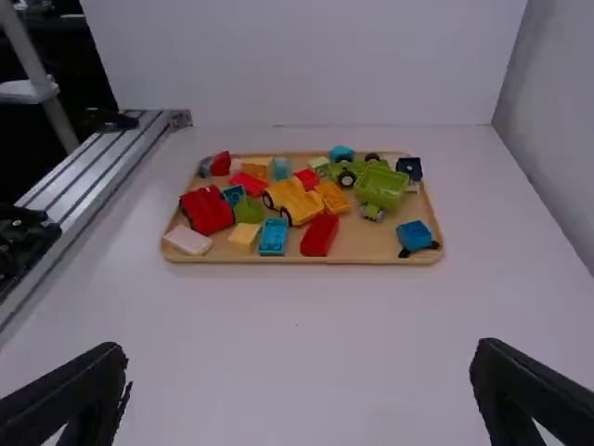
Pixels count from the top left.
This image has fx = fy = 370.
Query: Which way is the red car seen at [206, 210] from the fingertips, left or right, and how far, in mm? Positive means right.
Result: -133
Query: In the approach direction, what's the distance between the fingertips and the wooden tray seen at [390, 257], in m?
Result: 0.332
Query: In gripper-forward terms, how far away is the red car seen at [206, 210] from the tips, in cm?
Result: 40.4
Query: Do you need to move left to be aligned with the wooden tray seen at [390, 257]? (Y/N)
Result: N
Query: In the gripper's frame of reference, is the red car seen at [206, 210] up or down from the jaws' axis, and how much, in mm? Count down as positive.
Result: 131
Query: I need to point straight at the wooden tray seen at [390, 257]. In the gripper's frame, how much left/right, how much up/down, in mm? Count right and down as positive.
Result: 115, 165
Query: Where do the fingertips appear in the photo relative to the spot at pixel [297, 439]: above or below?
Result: above
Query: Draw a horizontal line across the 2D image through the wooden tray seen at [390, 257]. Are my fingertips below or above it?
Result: below
